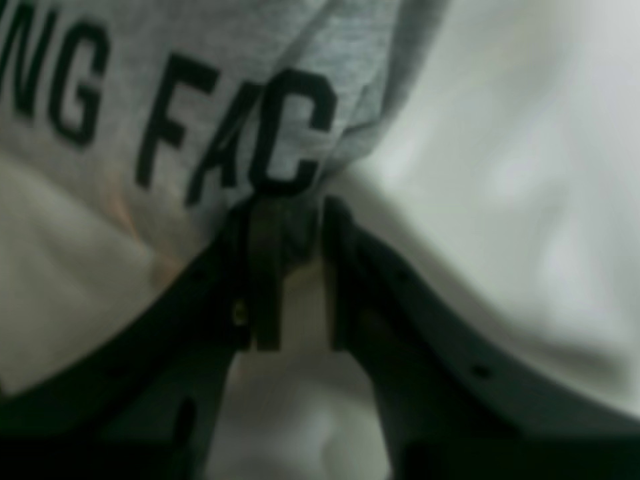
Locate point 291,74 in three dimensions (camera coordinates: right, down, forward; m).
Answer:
(-0.009, -0.052, 0.114)

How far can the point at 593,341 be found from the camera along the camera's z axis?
0.399 feet

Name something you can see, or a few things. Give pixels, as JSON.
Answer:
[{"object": "letters", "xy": [155, 125]}]

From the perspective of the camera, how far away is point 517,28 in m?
0.115

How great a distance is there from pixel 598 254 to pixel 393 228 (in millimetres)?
64

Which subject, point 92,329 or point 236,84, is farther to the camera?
point 92,329

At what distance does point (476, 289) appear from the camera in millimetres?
127

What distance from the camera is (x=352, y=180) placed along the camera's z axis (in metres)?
0.126

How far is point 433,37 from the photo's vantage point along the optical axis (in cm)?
11.9

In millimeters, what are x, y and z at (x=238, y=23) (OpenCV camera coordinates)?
(-26, -70, 116)

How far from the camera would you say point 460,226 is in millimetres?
127

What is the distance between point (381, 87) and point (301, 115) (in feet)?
0.092

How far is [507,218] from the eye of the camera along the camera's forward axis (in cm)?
12.4

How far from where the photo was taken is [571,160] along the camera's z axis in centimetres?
11.8

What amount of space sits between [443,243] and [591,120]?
56 millimetres

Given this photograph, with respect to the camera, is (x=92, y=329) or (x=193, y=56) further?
(x=92, y=329)

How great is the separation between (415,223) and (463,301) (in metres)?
0.031
